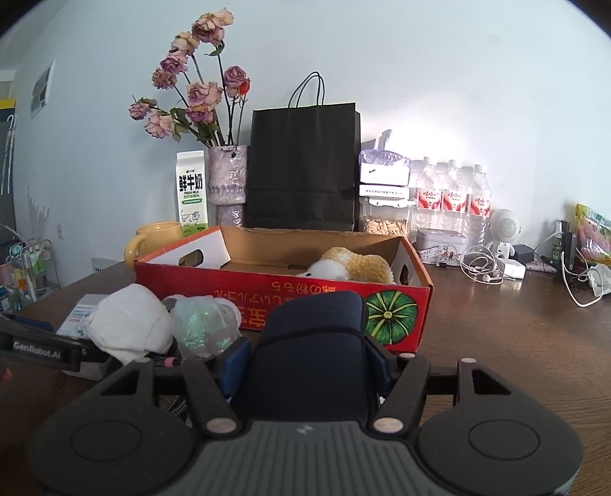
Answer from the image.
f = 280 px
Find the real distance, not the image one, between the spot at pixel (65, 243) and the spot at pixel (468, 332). 1801 millimeters
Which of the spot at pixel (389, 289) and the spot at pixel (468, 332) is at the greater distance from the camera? the spot at pixel (468, 332)
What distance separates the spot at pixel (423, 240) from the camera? 544 millimeters
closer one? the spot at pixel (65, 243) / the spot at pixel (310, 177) the spot at pixel (310, 177)
